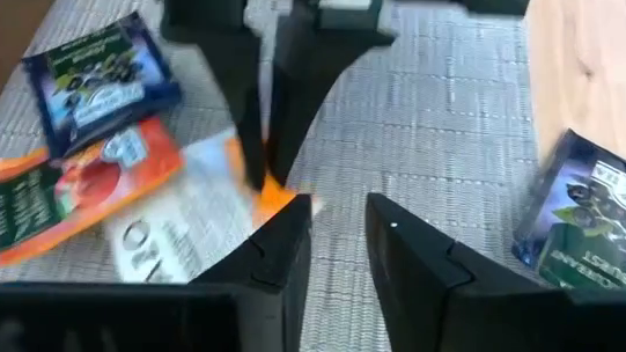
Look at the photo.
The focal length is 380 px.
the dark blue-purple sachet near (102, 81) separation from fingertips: 0.141 m.
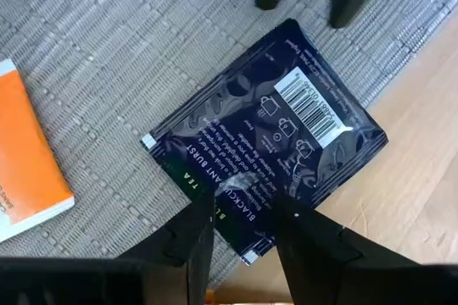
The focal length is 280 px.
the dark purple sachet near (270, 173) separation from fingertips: 0.020 m.
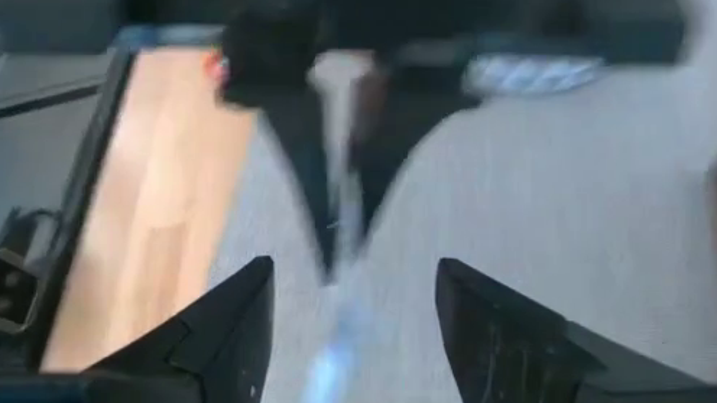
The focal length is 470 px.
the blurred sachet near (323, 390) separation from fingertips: 0.154 m.
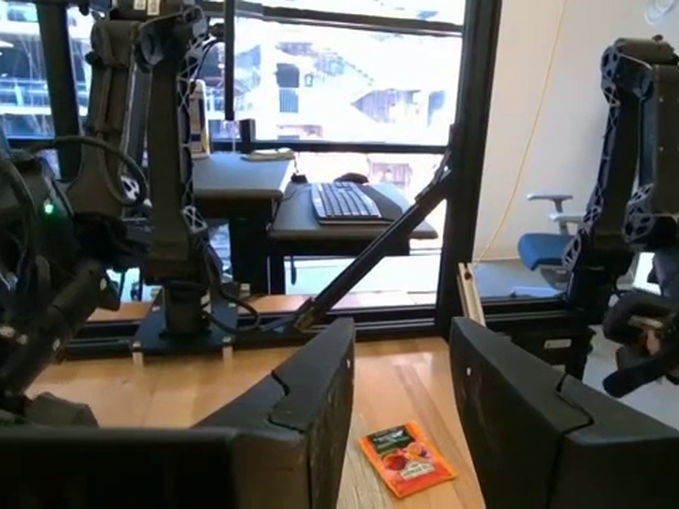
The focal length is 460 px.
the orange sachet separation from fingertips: 0.356 m.
